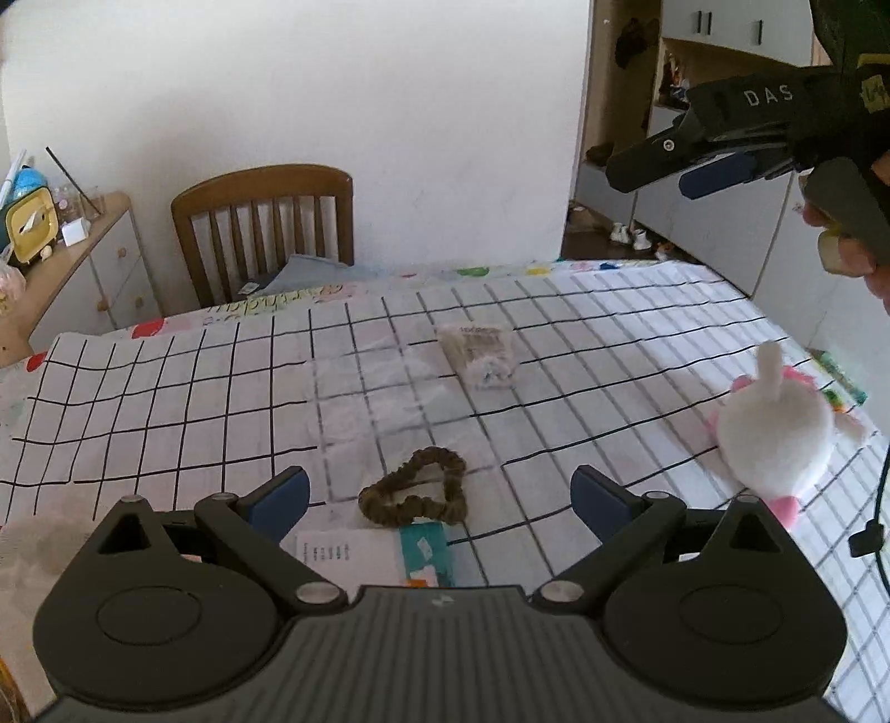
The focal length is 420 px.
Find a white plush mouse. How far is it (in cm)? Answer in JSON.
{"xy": [777, 425], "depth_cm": 21.3}
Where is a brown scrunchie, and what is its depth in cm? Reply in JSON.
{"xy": [372, 498], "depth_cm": 23.1}
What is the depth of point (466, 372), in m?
0.326
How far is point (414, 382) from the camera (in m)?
0.332
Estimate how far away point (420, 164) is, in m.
1.009
